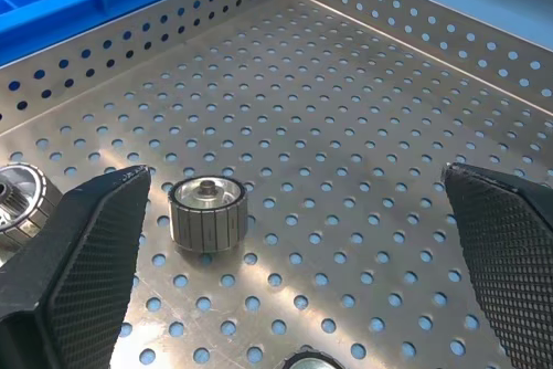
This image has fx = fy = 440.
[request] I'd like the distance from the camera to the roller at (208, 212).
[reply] 19.0 cm
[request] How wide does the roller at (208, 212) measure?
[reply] 3.5 cm
